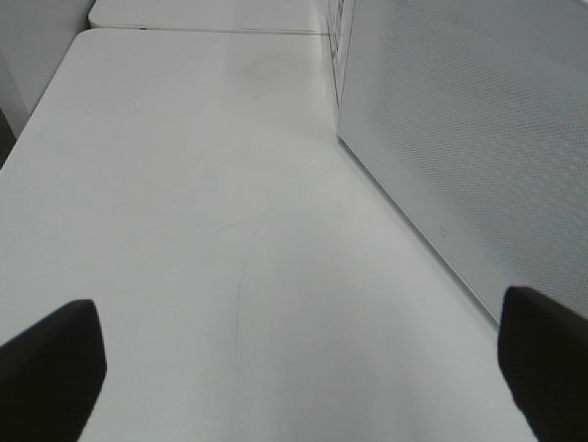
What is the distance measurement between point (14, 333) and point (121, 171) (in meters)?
0.184

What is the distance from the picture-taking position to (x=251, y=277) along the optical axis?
422 mm

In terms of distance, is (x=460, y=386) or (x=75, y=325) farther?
(x=460, y=386)

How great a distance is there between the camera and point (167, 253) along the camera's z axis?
0.436 m

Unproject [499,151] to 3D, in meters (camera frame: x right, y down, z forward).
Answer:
(0.138, -0.047, 0.328)

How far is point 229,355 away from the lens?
377 mm

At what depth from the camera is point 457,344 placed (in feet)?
1.274

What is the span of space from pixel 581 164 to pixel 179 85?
0.467 meters

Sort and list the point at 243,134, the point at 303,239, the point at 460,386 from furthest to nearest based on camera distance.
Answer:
the point at 243,134 > the point at 303,239 > the point at 460,386

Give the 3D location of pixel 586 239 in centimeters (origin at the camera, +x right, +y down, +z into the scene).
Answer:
(17.0, 1.1, 28.8)

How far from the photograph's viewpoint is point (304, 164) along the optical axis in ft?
1.698

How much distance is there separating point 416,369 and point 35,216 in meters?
0.363

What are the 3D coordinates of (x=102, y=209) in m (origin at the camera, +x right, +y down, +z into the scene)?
(-0.182, -0.012, 0.469)

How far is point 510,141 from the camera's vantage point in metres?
0.315

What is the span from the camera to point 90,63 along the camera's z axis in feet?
2.062

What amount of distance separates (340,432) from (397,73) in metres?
0.277

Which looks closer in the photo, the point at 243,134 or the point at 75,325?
the point at 75,325

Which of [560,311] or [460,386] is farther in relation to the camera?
[460,386]

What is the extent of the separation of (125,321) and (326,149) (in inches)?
10.63

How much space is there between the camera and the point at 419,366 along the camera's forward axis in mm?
376

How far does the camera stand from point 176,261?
0.431m

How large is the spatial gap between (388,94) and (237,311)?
0.224m

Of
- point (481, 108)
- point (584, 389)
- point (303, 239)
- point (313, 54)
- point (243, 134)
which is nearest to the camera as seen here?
point (584, 389)
